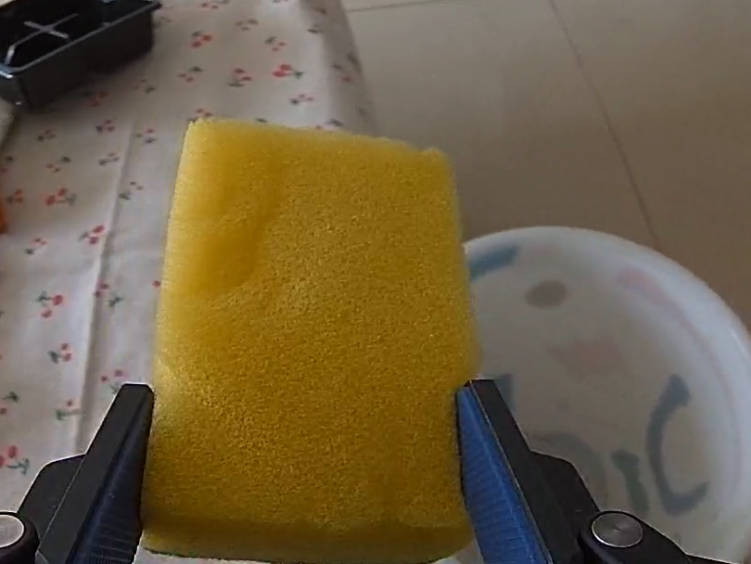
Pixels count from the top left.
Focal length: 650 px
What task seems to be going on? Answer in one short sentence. The gripper is holding a sponge, perhaps to move it to or from the round container.
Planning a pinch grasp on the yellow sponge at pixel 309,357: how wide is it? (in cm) Around 6.1 cm
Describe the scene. A gripper with black and blue fingers holds a yellow sponge. Behind it are a white cloth with a small red cherry-like print, a black plastic tray, and a round white container with colored markings. A pale tiled floor is visible in the background.
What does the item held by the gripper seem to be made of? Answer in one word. Foam
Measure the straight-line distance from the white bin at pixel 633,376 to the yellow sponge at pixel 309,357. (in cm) Around 24.3 cm
